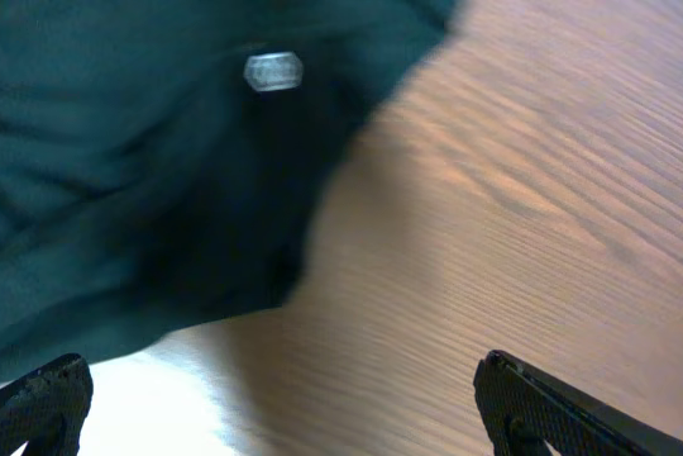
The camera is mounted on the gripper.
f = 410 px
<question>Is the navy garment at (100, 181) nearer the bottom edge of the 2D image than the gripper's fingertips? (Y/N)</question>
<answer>N.</answer>
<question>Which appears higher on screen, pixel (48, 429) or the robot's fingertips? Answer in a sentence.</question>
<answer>The robot's fingertips are higher in the frame.</answer>
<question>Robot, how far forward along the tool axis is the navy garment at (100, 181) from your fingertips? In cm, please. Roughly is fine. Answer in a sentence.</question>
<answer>Along the tool axis, the navy garment sits beyond the tool tip by 12 cm.</answer>
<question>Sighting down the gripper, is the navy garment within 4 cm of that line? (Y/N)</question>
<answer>N</answer>
